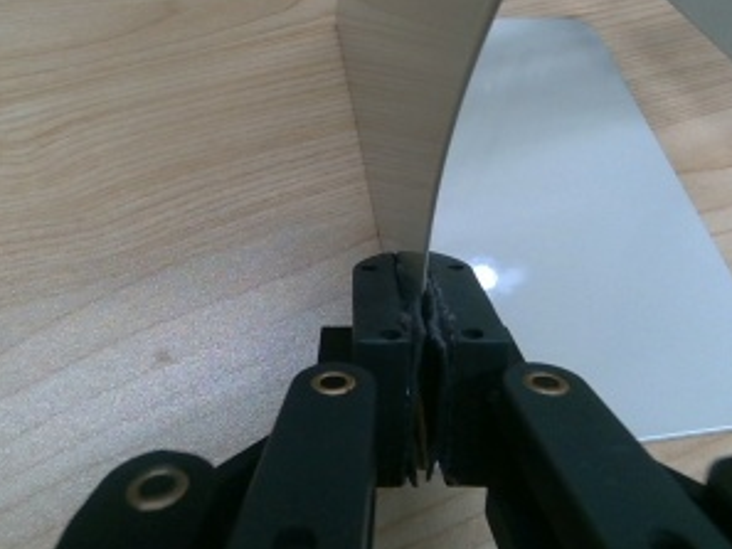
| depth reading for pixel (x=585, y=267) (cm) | 13.0 |
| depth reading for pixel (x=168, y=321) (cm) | 11.0 |
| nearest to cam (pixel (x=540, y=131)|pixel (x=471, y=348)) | pixel (x=471, y=348) |
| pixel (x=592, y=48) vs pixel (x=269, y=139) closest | pixel (x=269, y=139) |
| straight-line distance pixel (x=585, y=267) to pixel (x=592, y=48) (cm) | 9.0 |
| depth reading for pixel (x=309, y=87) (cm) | 15.1 |
